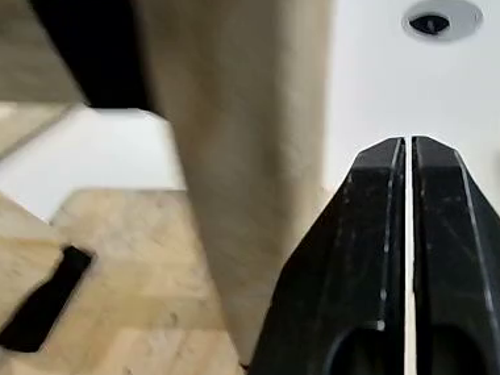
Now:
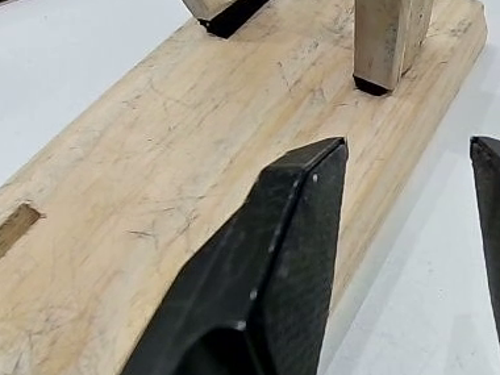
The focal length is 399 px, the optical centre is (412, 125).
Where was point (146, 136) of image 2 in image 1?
out of view
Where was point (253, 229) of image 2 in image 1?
on the gripper
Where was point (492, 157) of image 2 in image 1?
on the gripper
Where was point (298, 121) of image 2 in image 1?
out of view
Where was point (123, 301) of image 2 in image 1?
out of view
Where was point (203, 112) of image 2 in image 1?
out of view
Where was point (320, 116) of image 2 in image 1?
out of view
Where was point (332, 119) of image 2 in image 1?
out of view
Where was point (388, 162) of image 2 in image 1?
out of view
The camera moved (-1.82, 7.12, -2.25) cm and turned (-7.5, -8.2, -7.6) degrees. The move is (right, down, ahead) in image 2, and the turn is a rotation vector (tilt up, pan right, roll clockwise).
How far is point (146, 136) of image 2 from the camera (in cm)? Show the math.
Same point in image 1: out of view, so can't triangulate
Depth by eye ≈ 16.5 cm
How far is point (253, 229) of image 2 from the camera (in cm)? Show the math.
Same point in image 1: it moves with the camera, so can't triangulate
Depth by eye ≈ 6.3 cm
